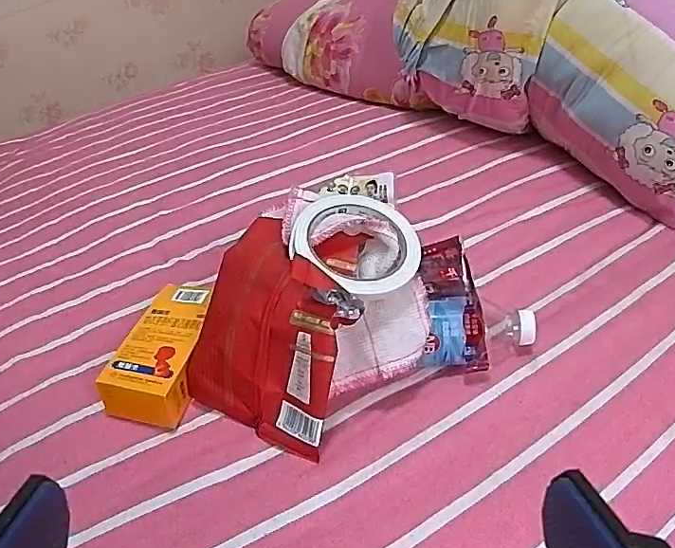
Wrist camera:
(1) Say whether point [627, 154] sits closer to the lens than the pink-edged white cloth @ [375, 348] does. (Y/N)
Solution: N
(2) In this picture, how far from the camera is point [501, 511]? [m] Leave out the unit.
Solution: 0.390
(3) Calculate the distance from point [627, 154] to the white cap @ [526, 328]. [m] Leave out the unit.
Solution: 0.339
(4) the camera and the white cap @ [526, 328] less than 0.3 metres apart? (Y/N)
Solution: N
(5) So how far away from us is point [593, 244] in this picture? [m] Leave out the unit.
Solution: 0.660
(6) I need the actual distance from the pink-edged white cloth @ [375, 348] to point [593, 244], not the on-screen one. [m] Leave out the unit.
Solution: 0.362
